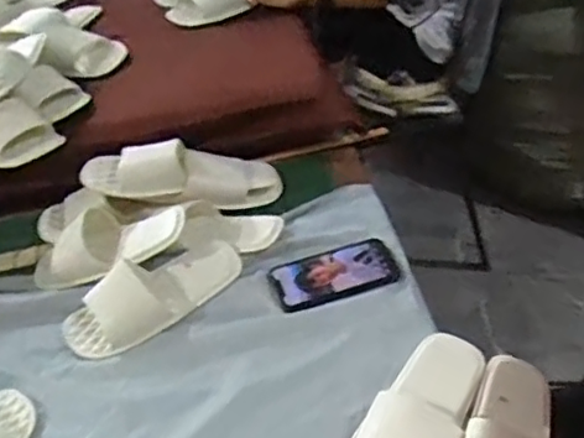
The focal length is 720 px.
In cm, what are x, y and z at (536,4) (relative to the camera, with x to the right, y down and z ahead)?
(51.0, -44.8, 148.5)

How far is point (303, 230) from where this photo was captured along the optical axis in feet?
3.120

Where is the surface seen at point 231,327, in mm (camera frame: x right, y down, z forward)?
(-71, 129, 860)

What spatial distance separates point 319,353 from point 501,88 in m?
0.987

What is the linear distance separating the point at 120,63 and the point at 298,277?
498 millimetres

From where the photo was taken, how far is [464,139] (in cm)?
169.9

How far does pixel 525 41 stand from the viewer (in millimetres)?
1518

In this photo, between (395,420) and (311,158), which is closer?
(395,420)

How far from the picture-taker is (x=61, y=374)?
841mm

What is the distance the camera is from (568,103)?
1545 mm

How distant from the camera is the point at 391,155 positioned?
1.779 meters

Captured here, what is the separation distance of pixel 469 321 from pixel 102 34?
3.042ft

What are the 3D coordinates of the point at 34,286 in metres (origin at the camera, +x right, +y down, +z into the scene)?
(-0.339, 0.089, 0.960)

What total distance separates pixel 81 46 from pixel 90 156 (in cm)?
24.4

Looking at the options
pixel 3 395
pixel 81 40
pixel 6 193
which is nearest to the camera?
pixel 3 395

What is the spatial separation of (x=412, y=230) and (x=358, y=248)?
793 millimetres

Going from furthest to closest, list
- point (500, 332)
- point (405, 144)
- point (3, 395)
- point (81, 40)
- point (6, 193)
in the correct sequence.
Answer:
point (405, 144)
point (500, 332)
point (81, 40)
point (6, 193)
point (3, 395)

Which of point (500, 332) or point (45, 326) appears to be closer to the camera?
point (45, 326)

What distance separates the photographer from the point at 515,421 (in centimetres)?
75.1

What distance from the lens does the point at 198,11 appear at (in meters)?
1.250

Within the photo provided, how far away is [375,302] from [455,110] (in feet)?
2.159

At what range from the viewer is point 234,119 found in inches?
44.29
